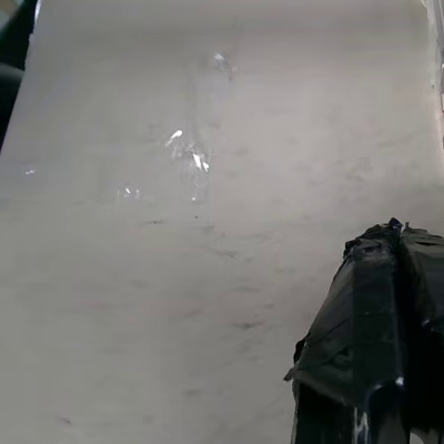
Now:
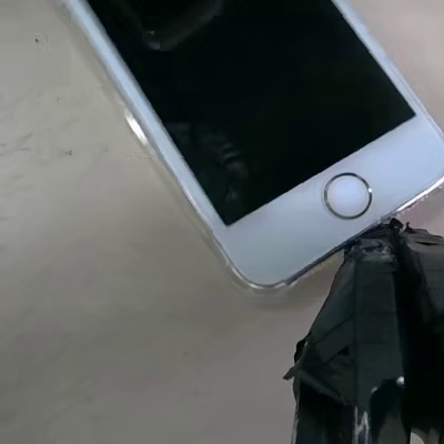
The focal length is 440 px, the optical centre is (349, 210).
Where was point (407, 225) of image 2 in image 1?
on the gripper
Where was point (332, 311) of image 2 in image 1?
on the gripper
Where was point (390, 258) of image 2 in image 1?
on the gripper
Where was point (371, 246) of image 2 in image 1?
on the gripper
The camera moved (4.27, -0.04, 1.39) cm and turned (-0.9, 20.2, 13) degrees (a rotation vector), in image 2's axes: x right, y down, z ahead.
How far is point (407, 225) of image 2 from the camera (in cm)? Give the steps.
Match in image 1: it moves with the camera, so can't triangulate
Estimated depth ≈ 10.1 cm
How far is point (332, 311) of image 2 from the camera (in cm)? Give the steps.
Match in image 1: it moves with the camera, so can't triangulate
Estimated depth ≈ 6.7 cm
